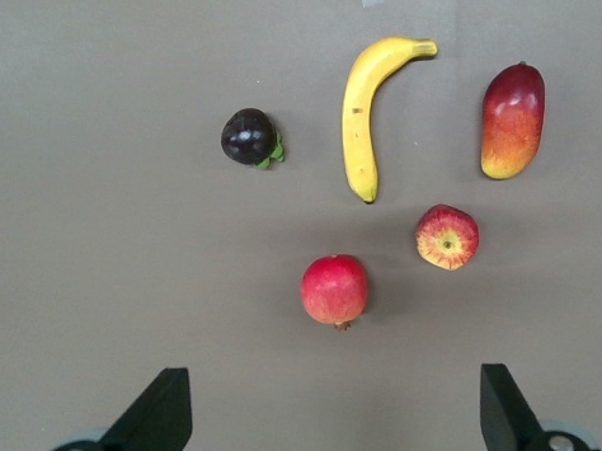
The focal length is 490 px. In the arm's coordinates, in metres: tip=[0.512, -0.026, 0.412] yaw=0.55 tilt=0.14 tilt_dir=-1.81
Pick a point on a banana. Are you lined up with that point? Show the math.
Banana: at (386, 55)
Going straight down, the gripper lands at: (397, 176)
Gap right in the image ≈ -0.008 m
Gap up in the image ≈ 0.135 m
Image right, in the arm's axes = (cos(yaw), sin(yaw)) = (cos(0.55), sin(0.55)) = (0.853, 0.523)
Image up, in the arm's axes = (-sin(yaw), cos(yaw)) = (-0.523, 0.853)
Move = gap right × image right + gap up × image up = -0.008 × (0.853, 0.523) + 0.135 × (-0.523, 0.853) = (-0.077, 0.111) m
Target = tip + move = (0.512, -0.026) + (-0.077, 0.111) = (0.435, 0.085) m
Length of the move = √((-0.077)² + 0.111²) = 0.135 m
Lined up (within 0.02 m)? 0.135 ≥ 0.02, so no
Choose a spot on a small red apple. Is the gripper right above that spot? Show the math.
Small red apple: at (446, 229)
Going straight down, the gripper lands at: (397, 176)
Gap right in the image ≈ 0.054 m
Gap up in the image ≈ -0.046 m
Image right, in the arm's axes = (cos(yaw), sin(yaw)) = (cos(0.55), sin(0.55)) = (0.853, 0.523)
Image up, in the arm's axes = (-sin(yaw), cos(yaw)) = (-0.523, 0.853)
Move = gap right × image right + gap up × image up = 0.054 × (0.853, 0.523) + (-0.046) × (-0.523, 0.853) = (0.070, -0.011) m
Target = tip + move = (0.512, -0.026) + (0.070, -0.011) = (0.582, -0.037) m
Length of the move = √(0.070² + (-0.011)²) = 0.071 m
Lined up (within 0.02 m)? 0.071 ≥ 0.02, so no
